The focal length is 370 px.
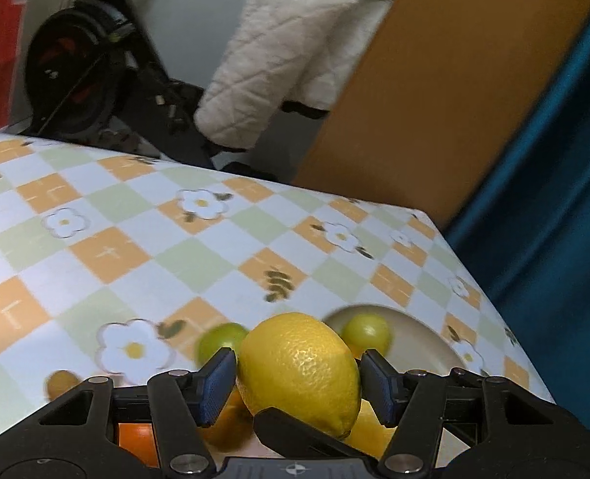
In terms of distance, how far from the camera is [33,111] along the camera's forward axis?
103.0 centimetres

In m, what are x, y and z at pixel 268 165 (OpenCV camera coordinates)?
(-0.088, -0.251, 1.219)

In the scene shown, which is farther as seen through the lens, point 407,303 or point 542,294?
point 542,294

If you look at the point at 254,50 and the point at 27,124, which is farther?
the point at 27,124

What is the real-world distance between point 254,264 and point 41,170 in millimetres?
261

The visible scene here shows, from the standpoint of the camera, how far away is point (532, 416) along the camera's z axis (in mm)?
68

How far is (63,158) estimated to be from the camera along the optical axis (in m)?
0.357

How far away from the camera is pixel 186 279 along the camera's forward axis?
308 millimetres

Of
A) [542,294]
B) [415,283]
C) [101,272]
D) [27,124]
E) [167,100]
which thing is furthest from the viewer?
[27,124]

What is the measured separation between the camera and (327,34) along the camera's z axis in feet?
2.255

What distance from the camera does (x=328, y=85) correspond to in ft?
2.513

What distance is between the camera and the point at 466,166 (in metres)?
0.630

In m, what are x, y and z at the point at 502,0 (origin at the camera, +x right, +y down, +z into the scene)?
(0.347, -0.418, 0.449)

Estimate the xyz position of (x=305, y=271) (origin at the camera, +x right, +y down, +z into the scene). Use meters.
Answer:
(0.011, 0.034, 0.385)

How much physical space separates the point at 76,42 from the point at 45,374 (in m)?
1.123

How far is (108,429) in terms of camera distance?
0.068 metres

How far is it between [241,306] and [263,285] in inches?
1.52

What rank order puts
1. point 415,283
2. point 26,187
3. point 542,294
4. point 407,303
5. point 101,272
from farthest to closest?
point 542,294 → point 415,283 → point 407,303 → point 26,187 → point 101,272

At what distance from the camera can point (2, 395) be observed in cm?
16.1

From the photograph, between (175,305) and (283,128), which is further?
(283,128)

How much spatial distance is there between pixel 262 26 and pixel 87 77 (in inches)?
25.32

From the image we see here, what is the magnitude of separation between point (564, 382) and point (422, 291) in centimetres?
31.3

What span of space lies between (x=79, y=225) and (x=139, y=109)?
2.844ft
